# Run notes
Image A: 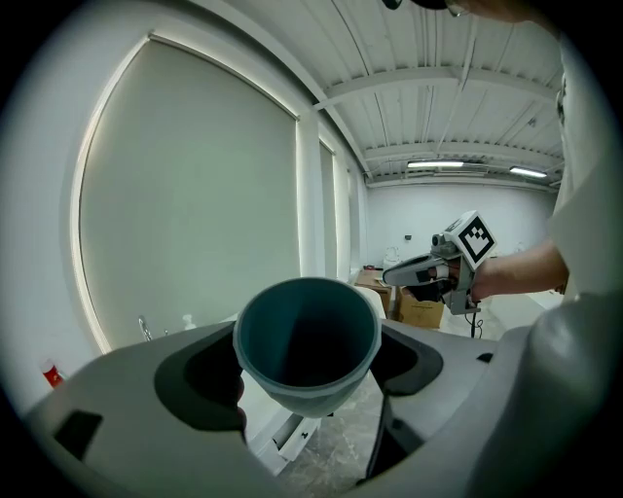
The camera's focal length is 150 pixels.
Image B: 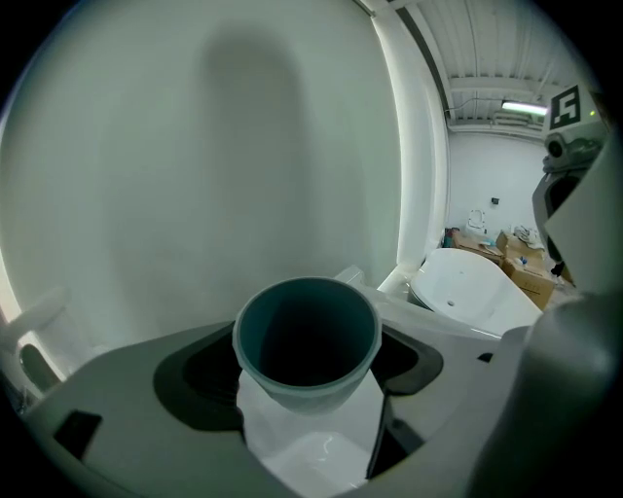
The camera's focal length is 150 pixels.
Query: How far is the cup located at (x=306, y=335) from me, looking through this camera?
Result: 10.2 cm
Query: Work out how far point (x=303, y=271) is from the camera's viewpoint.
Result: 38.2 cm
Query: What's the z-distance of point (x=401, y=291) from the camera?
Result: 74.8 cm
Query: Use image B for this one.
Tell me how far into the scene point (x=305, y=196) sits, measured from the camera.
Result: 33.7 cm
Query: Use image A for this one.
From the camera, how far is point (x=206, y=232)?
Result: 68.8 cm
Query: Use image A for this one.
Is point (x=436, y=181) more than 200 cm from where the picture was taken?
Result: yes
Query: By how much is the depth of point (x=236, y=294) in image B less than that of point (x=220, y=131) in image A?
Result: 40.2 cm
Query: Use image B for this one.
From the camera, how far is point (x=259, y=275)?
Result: 30.3 cm
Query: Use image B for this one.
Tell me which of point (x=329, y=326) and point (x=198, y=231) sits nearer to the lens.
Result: point (x=329, y=326)
